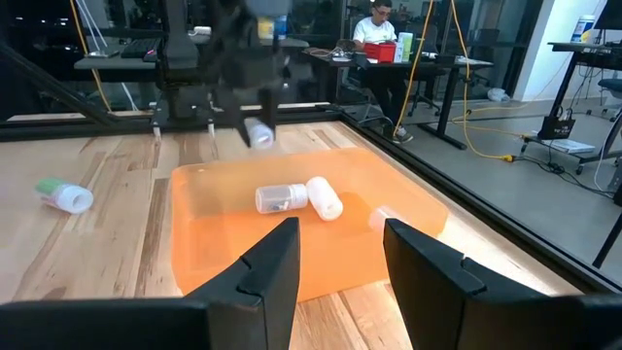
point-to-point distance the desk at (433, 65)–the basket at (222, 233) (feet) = 10.2
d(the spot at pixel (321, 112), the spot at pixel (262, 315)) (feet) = 2.5
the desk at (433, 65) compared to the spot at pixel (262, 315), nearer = spot at pixel (262, 315)
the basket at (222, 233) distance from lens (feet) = 1.2
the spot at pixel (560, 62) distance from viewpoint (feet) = 15.0
